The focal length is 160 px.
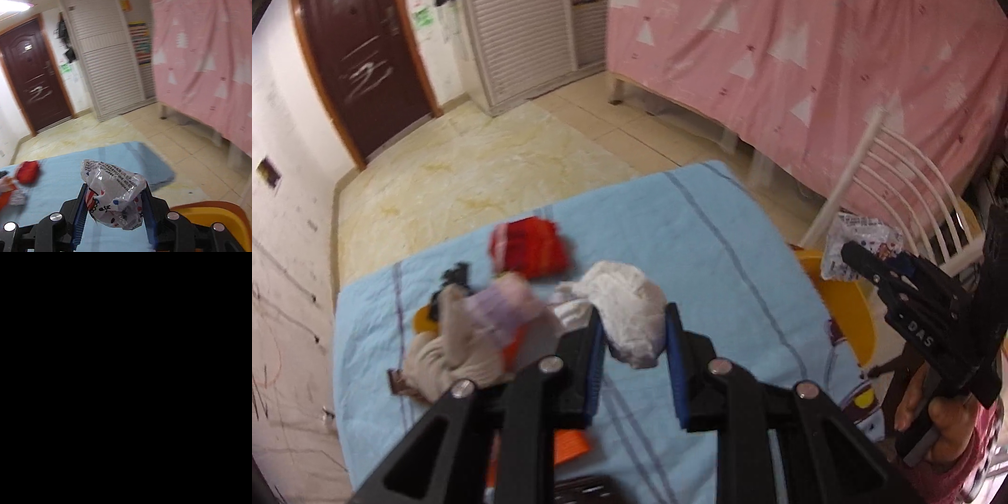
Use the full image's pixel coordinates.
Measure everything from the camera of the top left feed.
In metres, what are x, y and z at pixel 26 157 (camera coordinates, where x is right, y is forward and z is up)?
(-1.446, 1.914, -0.410)

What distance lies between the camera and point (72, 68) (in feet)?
7.782

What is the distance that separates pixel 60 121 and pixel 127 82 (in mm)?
1381

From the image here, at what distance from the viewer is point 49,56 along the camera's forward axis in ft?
7.127

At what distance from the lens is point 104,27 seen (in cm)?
180.2

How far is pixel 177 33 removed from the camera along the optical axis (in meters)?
1.264

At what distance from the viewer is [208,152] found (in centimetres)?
128.4

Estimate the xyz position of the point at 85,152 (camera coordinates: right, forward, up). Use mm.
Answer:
(-92, 347, -59)

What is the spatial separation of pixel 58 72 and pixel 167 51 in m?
1.733

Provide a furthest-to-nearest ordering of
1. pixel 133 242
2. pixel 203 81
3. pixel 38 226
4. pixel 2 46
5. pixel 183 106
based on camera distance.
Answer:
pixel 2 46, pixel 183 106, pixel 203 81, pixel 133 242, pixel 38 226

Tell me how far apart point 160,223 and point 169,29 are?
1686 millimetres

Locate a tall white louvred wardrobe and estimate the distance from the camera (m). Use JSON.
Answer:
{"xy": [105, 51], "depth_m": 1.937}

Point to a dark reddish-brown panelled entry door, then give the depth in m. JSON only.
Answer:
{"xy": [34, 76], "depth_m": 2.198}

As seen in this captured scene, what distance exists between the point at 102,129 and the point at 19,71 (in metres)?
1.734

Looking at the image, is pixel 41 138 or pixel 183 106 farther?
pixel 41 138

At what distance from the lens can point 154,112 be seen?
2206 millimetres

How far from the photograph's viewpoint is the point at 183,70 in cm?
136.0

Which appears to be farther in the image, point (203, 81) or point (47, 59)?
point (47, 59)

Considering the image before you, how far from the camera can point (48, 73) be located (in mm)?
2282
